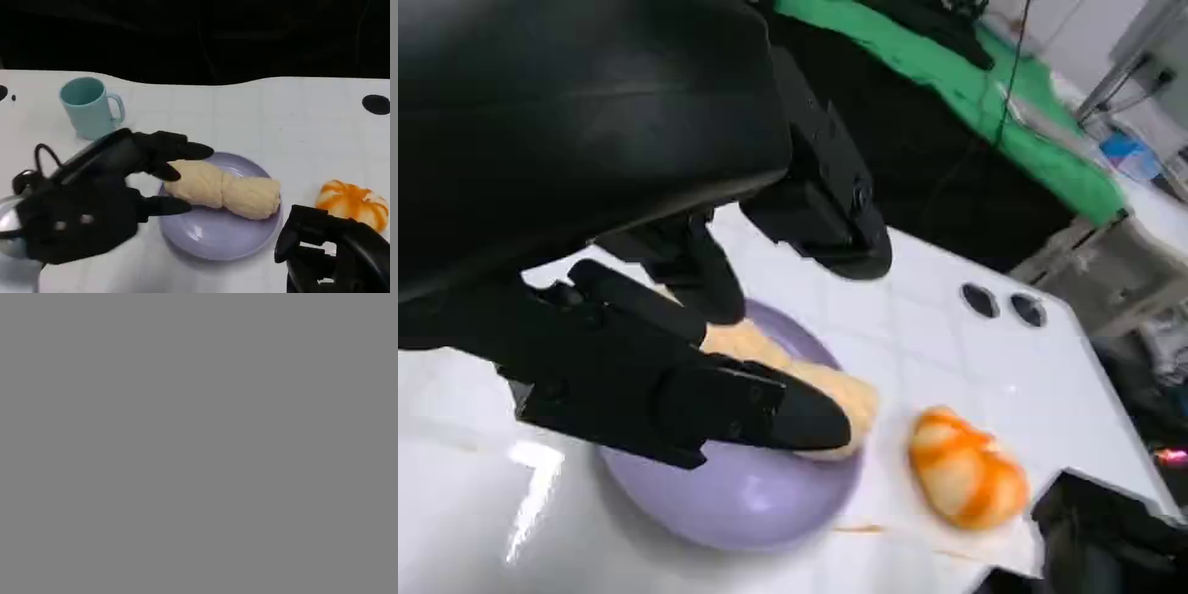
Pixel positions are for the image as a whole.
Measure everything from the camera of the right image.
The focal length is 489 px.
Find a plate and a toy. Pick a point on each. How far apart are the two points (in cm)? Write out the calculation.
Plate: pixel (733, 497), depth ≈ 31.6 cm
Toy: pixel (966, 468), depth ≈ 37.0 cm
Difference across the image ≈ 17.1 cm
Depth difference = 37.0 − 31.6 = 5.4 cm
Total distance = √(difference across the image² + depth difference²) = √(17.1² + 5.4²) = 17.9 cm
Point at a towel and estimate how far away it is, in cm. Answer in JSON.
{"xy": [852, 401], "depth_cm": 35.6}
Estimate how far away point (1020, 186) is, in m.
0.887
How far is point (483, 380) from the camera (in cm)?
30.6
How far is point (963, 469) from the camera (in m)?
0.370
